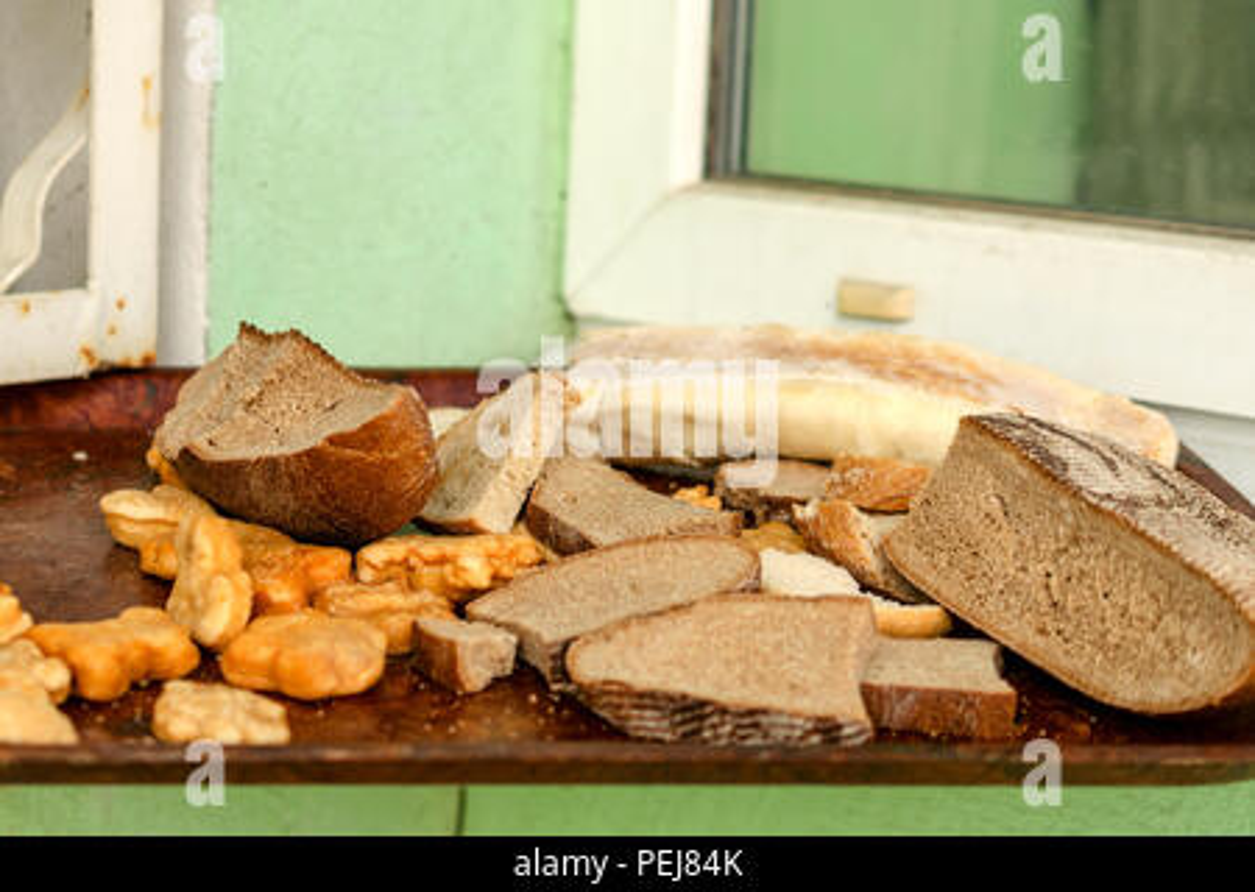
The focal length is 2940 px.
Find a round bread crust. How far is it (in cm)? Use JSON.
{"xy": [330, 478], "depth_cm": 106.8}
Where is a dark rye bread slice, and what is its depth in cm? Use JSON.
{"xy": [734, 673], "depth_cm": 98.6}
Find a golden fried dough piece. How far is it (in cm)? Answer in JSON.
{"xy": [447, 561], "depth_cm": 108.1}
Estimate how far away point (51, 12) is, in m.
1.34
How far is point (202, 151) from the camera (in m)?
1.35
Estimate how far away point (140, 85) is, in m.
1.30
